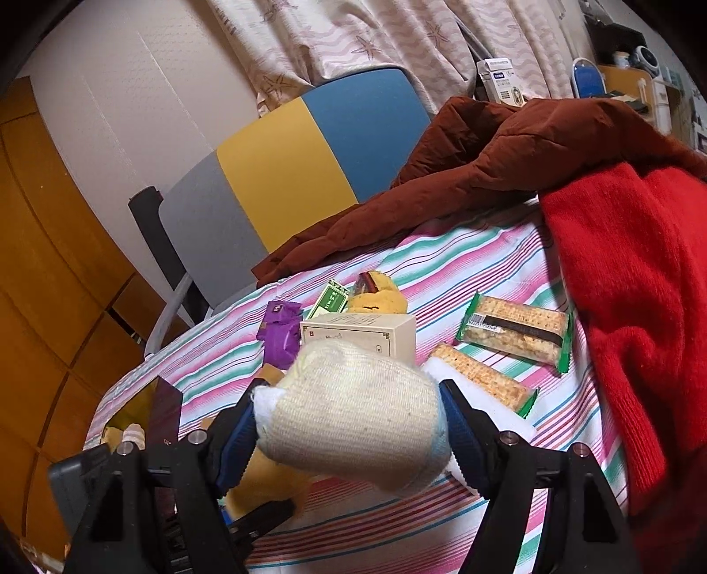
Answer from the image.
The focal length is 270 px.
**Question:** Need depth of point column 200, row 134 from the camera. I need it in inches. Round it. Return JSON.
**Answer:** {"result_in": 35}

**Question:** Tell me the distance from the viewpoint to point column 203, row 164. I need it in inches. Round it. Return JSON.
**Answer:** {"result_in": 32}

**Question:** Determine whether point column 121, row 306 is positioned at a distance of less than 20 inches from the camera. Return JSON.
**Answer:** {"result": false}

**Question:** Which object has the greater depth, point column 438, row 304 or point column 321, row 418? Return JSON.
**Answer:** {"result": "point column 438, row 304"}

